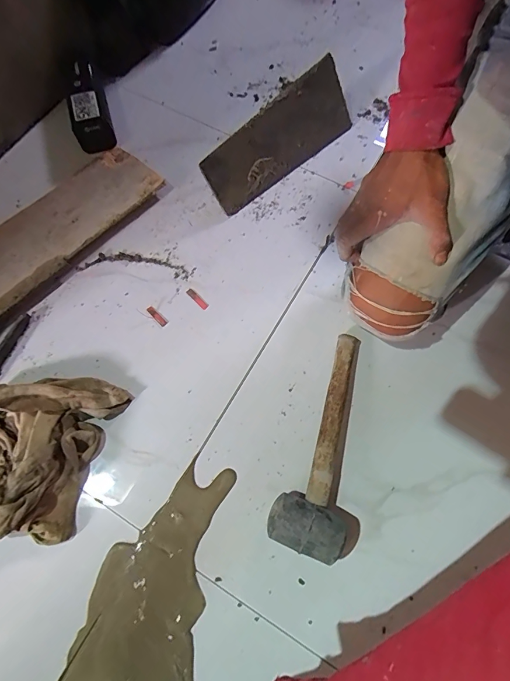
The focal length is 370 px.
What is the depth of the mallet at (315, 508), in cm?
46.2
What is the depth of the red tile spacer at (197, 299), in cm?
55.6
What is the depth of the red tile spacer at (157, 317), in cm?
54.6
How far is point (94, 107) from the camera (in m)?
0.604
